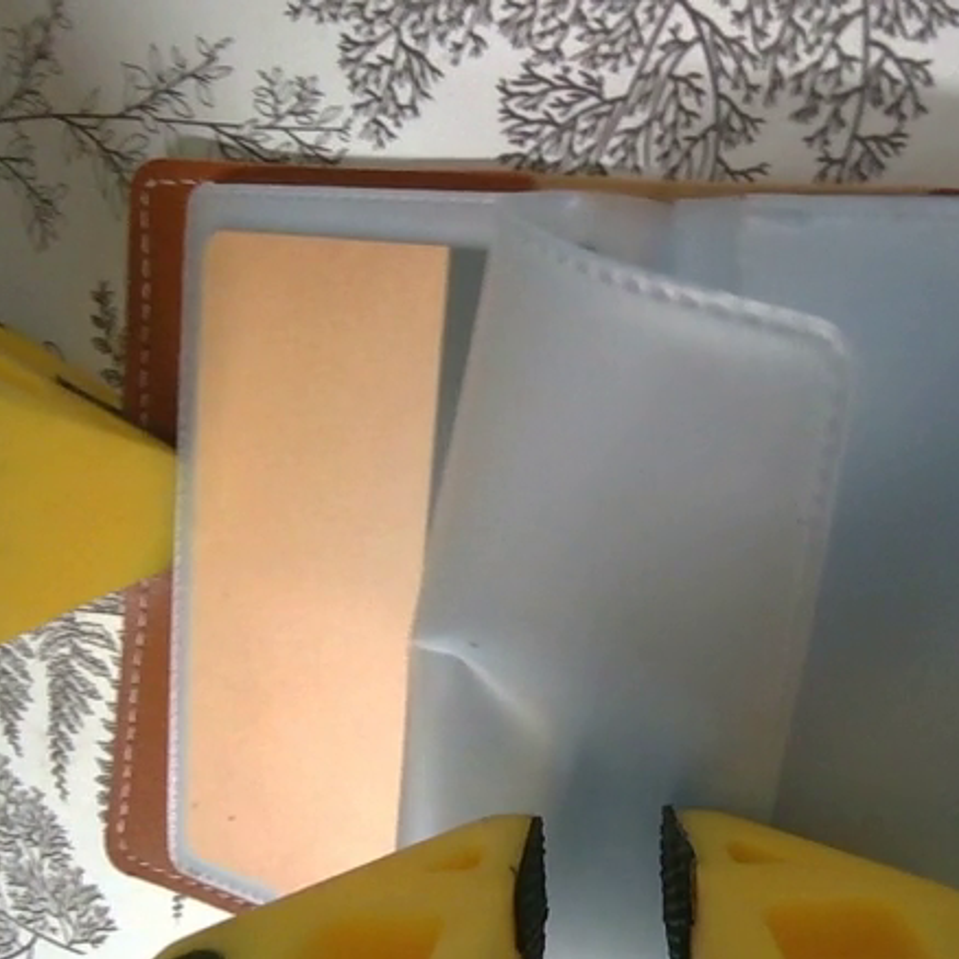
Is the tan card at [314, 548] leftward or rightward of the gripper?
Left.
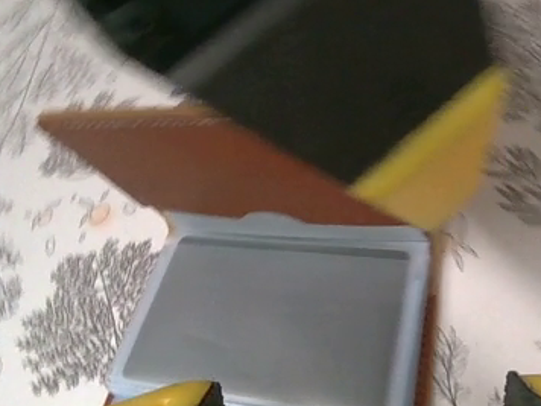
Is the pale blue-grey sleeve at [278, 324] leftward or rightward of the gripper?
Left.
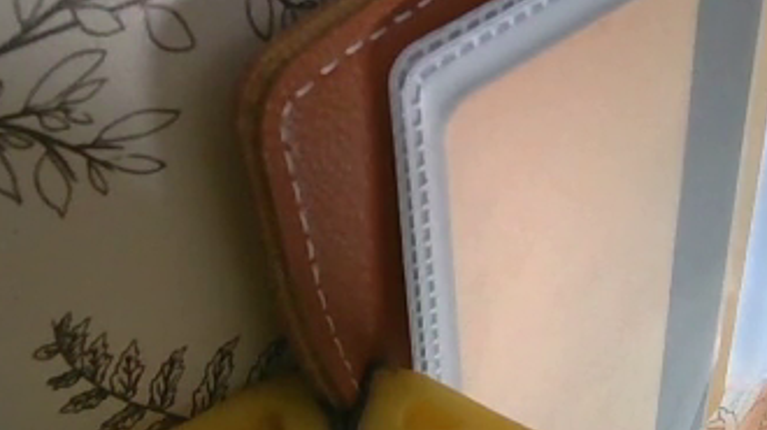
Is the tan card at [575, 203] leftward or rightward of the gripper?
Right.
